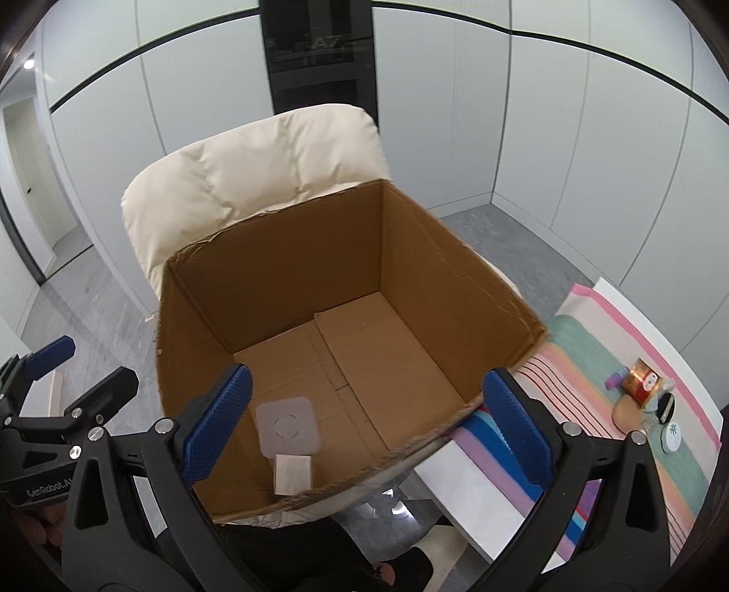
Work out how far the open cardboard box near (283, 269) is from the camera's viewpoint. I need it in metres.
About 0.359 m.
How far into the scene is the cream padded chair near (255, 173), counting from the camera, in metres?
About 0.443 m.
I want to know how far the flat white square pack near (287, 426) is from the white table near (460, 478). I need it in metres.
About 0.220 m.
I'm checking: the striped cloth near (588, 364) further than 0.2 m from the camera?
Yep.
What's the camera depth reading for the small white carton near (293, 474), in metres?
About 0.252 m.
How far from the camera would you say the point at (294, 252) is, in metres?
About 0.351 m.
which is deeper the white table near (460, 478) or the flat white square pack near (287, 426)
The flat white square pack.
